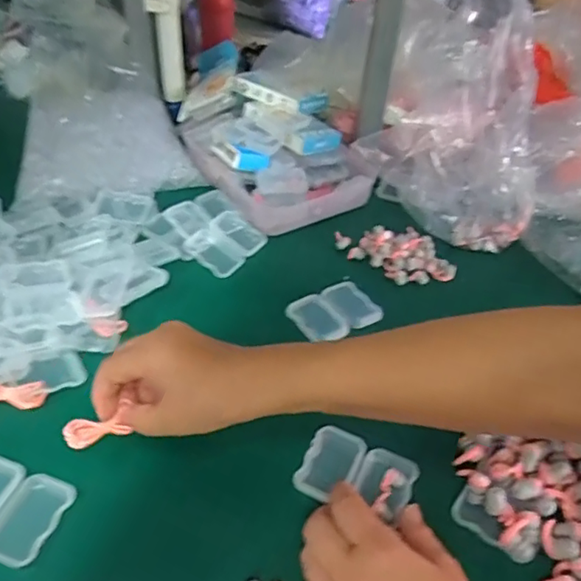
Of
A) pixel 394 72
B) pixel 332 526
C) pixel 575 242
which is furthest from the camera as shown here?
pixel 394 72

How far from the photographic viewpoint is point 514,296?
1.877 feet

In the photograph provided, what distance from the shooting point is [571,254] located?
61.0 cm

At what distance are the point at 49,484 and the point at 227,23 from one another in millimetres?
1096

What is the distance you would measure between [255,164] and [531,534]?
45.5 centimetres

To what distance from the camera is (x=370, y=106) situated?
73.1 cm

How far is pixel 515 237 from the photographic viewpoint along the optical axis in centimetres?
62.8

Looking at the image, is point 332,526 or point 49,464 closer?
point 332,526

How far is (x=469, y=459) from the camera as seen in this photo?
1.389ft

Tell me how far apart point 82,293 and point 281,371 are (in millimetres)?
241

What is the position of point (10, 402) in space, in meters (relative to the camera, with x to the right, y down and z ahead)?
(-0.214, 0.086, 0.439)

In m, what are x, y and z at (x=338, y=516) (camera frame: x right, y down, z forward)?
(0.029, 0.136, 0.346)

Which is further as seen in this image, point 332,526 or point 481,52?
point 481,52

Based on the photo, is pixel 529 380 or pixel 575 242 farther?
pixel 575 242

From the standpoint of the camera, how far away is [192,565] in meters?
0.381

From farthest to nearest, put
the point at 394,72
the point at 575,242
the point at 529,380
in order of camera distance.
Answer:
the point at 394,72, the point at 575,242, the point at 529,380

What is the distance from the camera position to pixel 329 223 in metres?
0.639

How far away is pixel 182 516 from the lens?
395 millimetres

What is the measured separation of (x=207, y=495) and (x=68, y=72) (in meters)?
0.584

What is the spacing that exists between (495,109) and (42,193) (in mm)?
518

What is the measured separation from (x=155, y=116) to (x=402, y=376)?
51.6cm

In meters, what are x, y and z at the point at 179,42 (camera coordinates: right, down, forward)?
(-0.139, -0.310, 0.717)

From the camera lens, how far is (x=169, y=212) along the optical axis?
60.8 cm
